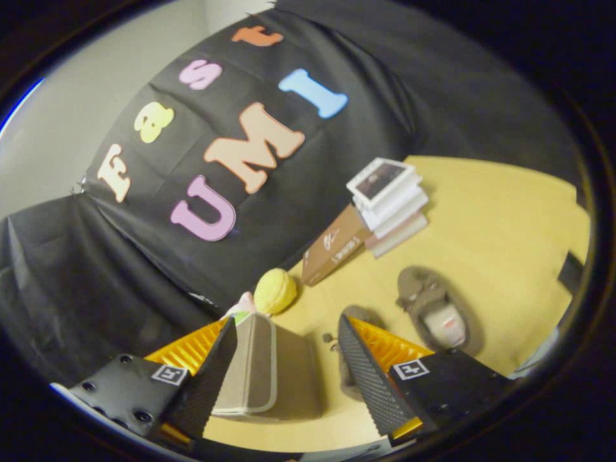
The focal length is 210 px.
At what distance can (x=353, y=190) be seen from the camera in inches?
27.74

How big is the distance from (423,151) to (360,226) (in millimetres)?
697

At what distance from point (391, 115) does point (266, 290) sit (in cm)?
100.5

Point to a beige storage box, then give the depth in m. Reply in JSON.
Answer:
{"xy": [258, 366], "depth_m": 0.261}

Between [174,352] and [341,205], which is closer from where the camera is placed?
[174,352]

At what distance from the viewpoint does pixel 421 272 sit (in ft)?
0.97

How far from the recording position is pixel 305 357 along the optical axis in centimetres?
37.3

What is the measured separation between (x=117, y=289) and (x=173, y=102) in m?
1.10

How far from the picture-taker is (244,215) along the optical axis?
967 millimetres

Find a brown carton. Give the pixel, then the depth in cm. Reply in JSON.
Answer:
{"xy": [335, 246], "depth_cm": 60.0}

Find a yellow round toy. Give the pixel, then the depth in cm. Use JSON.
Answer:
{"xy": [275, 290], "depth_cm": 61.5}

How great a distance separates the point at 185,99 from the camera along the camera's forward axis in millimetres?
721

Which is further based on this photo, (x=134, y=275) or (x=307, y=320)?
(x=134, y=275)

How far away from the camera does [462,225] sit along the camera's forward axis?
14.08 inches

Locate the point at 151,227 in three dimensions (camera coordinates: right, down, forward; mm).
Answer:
(-869, -33, 946)

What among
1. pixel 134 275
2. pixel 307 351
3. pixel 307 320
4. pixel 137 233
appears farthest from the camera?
pixel 137 233

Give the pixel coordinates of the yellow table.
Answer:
(502,218)

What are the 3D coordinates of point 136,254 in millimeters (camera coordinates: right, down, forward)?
(-947, 140, 885)

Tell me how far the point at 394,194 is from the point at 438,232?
151mm

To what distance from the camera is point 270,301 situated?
0.61m

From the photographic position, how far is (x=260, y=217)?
3.190ft
